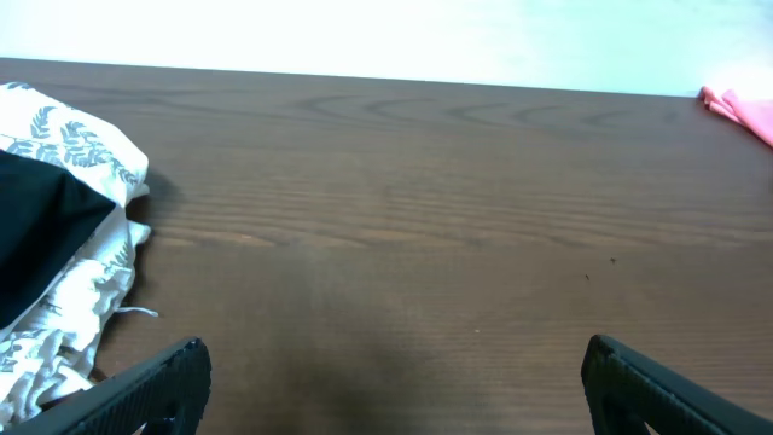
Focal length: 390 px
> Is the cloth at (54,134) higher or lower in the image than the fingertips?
higher
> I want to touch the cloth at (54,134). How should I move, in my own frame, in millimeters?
left: 207 mm, then up: 13 mm, then forward: 167 mm
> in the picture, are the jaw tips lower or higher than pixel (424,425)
higher
